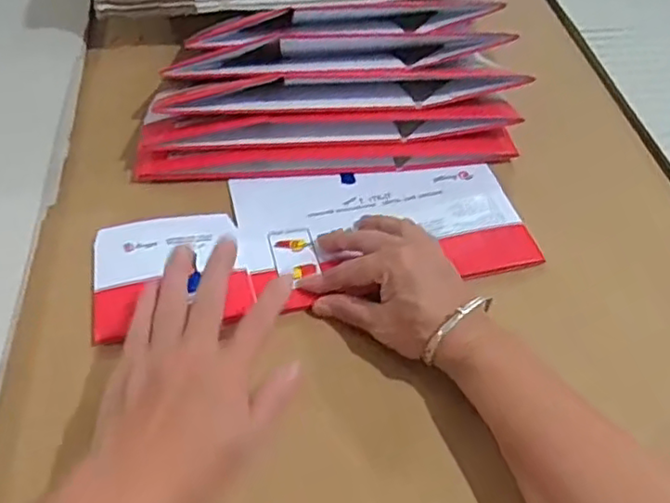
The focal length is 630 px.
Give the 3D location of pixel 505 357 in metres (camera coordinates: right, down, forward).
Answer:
(0.105, 0.065, 0.385)

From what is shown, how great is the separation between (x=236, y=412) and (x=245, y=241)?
192 millimetres

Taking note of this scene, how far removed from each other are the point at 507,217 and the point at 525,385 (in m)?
0.194

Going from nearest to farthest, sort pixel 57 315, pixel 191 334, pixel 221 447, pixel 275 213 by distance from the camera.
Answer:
pixel 221 447
pixel 191 334
pixel 57 315
pixel 275 213

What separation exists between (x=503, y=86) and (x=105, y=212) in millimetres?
372

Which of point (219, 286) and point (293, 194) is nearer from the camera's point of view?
point (219, 286)

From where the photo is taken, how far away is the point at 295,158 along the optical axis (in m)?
0.573

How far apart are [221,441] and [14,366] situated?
0.194 m

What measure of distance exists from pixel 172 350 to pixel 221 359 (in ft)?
0.097

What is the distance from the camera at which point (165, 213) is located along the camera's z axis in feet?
1.744

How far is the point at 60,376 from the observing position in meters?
0.424

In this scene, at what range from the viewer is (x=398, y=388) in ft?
1.409

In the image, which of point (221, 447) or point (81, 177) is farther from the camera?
point (81, 177)

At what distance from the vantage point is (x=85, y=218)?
0.519 meters

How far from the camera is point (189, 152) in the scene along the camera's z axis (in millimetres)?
559

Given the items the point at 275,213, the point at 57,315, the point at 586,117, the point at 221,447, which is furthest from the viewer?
the point at 586,117

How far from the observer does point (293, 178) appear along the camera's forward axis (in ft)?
1.876

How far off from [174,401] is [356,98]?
347 mm

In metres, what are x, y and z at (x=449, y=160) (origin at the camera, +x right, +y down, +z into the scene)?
(0.105, -0.083, 0.572)

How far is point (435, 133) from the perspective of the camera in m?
0.577

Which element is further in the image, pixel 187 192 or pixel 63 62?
pixel 63 62

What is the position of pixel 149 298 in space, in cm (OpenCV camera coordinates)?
(-11.5, 2.9, 38.9)

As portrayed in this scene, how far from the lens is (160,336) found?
37.0 cm
